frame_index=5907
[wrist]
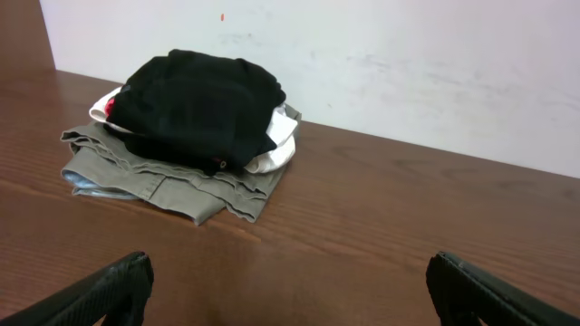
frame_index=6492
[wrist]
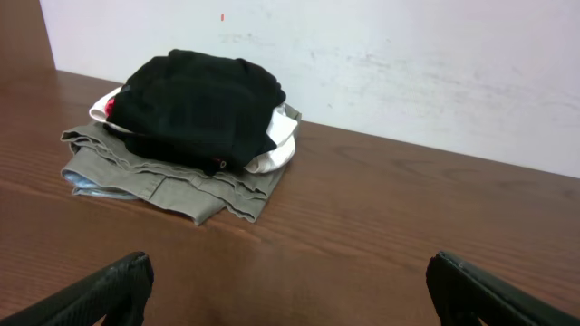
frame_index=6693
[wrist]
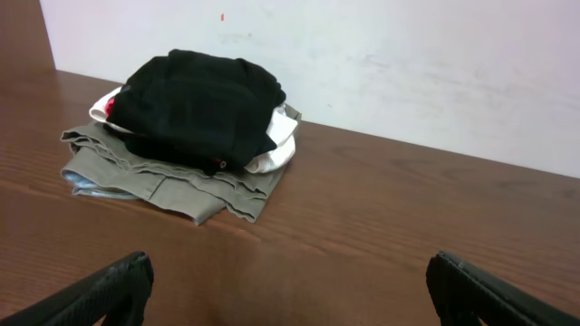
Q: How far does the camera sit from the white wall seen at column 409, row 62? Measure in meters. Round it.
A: 0.53 meters
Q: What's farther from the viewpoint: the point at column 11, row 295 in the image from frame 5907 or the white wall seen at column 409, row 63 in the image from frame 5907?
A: the white wall seen at column 409, row 63 in the image from frame 5907
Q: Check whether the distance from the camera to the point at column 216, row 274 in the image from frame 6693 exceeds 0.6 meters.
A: no
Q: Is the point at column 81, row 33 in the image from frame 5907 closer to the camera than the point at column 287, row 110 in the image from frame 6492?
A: no
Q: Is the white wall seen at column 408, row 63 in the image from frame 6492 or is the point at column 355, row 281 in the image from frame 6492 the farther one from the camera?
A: the white wall seen at column 408, row 63 in the image from frame 6492
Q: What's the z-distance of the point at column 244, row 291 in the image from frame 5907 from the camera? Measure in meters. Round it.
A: 0.27 meters
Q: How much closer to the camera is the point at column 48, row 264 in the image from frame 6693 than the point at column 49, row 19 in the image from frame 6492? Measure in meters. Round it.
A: 0.31 meters
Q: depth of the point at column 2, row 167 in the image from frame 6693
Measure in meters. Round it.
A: 0.34 meters
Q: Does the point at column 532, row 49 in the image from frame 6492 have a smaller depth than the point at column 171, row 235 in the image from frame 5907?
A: no
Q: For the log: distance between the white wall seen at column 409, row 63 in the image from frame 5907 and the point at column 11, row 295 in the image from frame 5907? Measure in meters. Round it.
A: 0.60 meters
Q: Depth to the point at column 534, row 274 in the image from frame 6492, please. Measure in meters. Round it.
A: 0.35 meters
